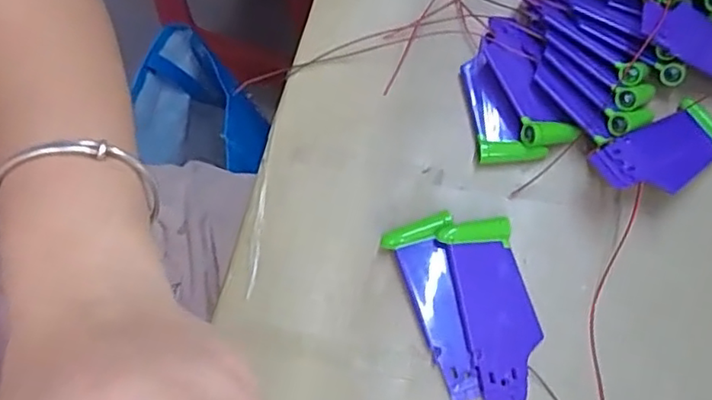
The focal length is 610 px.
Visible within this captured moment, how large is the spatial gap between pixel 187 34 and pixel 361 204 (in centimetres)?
64.6

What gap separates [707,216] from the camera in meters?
0.304

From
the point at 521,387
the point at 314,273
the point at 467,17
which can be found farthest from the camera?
the point at 467,17

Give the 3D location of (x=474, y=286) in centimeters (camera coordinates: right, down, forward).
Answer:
(5.8, 4.2, 29.6)

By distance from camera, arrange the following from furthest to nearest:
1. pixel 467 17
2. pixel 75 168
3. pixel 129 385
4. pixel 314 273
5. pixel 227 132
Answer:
1. pixel 227 132
2. pixel 467 17
3. pixel 314 273
4. pixel 75 168
5. pixel 129 385

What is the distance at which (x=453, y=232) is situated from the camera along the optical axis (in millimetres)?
301

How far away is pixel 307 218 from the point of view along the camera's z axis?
329mm

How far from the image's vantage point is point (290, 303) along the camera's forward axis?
0.308 metres

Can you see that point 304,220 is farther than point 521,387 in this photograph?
Yes

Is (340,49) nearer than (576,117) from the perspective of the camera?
No

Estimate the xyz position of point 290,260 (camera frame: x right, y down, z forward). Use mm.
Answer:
(-33, 31, 320)

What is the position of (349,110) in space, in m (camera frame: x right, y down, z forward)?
(-0.003, -0.051, 0.349)

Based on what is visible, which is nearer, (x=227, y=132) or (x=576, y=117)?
(x=576, y=117)

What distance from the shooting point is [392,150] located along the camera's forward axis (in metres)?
0.338

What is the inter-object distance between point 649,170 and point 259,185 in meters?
0.203

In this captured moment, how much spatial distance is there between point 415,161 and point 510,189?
2.13 inches

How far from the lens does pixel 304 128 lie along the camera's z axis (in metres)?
0.347

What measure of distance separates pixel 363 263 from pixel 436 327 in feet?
0.170

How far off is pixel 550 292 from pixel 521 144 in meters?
0.080

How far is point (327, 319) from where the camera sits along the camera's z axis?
304mm

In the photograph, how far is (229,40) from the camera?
992mm

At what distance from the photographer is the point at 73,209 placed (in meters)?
0.236

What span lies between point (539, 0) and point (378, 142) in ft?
0.425
